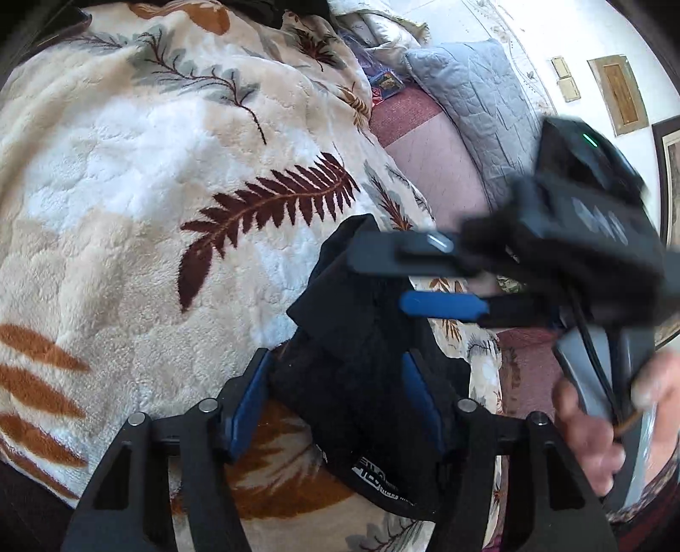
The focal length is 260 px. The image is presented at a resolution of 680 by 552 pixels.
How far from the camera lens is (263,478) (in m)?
0.089

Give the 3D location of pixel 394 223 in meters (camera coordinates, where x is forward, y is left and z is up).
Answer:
(0.339, -0.076, 0.082)

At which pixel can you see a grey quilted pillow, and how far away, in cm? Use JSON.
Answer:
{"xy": [480, 102], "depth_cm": 41.6}

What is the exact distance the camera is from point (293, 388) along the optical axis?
0.110m

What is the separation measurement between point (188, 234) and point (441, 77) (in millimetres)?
611

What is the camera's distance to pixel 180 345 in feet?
0.276

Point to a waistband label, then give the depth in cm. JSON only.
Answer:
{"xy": [374, 476], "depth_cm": 12.7}

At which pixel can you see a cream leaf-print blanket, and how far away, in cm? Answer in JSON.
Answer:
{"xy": [128, 191], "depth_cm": 7.5}

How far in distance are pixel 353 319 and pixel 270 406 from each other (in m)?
0.058

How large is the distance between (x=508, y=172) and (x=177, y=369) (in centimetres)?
69.8

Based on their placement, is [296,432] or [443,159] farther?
[443,159]

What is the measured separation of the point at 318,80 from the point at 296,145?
0.215m

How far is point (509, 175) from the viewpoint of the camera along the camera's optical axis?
49.3 cm

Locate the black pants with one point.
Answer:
[361,382]

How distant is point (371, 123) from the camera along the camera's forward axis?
1.674ft

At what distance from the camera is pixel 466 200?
0.574 m

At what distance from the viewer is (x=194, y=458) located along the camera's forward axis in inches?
1.93

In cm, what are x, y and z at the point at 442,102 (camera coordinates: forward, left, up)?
(46.5, -24.4, 42.5)

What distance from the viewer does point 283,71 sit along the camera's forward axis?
17.0 centimetres

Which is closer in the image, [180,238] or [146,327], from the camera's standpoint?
[146,327]
